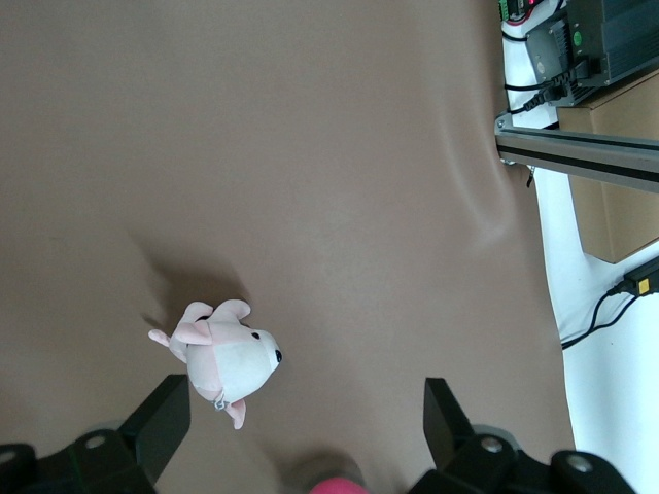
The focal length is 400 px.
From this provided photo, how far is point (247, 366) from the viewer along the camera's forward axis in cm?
45.9

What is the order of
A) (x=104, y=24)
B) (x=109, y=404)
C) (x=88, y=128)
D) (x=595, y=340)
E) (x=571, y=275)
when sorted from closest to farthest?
(x=104, y=24)
(x=88, y=128)
(x=109, y=404)
(x=571, y=275)
(x=595, y=340)

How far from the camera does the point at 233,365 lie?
0.448 metres

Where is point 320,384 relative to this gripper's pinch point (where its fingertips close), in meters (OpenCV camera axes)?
(-0.009, 0.152, 0.476)

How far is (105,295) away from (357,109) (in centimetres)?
42.7

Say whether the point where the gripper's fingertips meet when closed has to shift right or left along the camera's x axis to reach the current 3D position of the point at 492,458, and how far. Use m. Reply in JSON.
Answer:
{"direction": "right", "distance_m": 0.051}

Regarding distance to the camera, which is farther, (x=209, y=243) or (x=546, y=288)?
(x=546, y=288)

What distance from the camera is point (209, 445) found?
0.635 metres

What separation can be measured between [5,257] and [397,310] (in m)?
0.547

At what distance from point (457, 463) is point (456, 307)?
1.867 ft

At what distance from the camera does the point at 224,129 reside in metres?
0.501

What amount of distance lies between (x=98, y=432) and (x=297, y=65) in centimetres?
46.9

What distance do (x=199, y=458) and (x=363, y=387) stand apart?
290 mm

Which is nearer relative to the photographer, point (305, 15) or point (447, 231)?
point (305, 15)

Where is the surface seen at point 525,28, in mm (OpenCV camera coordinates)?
(250, -289, 512)

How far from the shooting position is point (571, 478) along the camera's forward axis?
0.091m

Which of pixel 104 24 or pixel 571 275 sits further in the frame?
pixel 571 275

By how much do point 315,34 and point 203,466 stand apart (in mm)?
666

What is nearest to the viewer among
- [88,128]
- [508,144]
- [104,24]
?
[104,24]

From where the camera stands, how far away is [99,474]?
0.092 m

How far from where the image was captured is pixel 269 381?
2.027 feet

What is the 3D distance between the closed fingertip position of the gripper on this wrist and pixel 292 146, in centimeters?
41.7

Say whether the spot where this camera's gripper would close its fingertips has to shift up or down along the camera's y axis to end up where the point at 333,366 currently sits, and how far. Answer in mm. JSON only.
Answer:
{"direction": "down", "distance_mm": 123}

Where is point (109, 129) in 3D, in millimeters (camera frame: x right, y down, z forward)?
(-267, -146, 474)

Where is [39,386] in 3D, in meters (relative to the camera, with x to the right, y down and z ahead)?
(-0.423, 0.195, 0.571)

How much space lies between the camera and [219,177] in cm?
52.4

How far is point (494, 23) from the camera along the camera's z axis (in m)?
0.505
